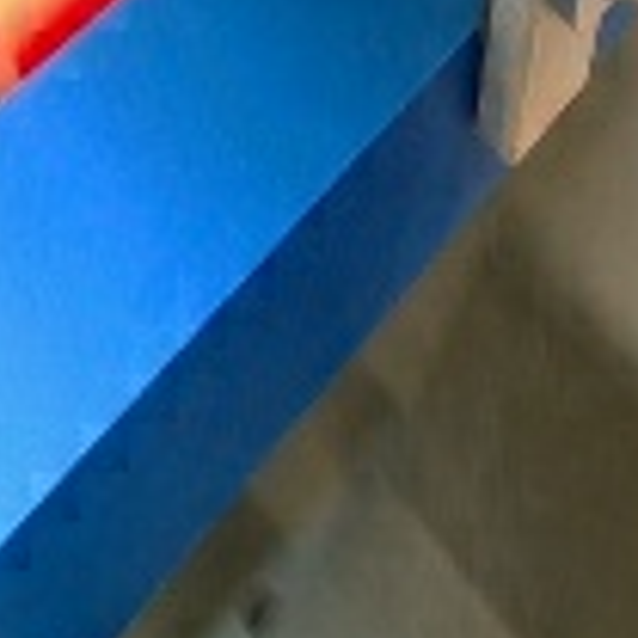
Prompt: Could you estimate how far the surface at (211, 371) is from the camera?
Response: about 129 mm

Prompt: Which lies at a shorter distance from the camera: the surface at (383, 395) or the surface at (377, 95)?
Response: the surface at (377, 95)

Prompt: The surface at (193, 444) — depth?
Response: about 134 mm

